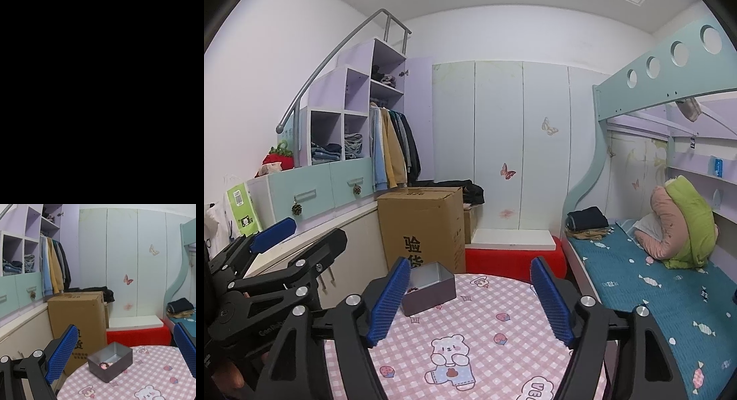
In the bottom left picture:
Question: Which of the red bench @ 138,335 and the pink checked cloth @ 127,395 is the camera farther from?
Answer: The red bench is the more distant one.

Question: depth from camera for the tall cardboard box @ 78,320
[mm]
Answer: Approximately 1068 mm.

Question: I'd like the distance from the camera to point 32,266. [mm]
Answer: It's about 1128 mm away.

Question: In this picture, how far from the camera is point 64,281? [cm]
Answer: Somewhere near 151.2 cm.

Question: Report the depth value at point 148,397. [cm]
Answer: That's 29.7 cm.

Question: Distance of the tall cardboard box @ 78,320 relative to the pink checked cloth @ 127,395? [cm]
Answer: About 79.3 cm.

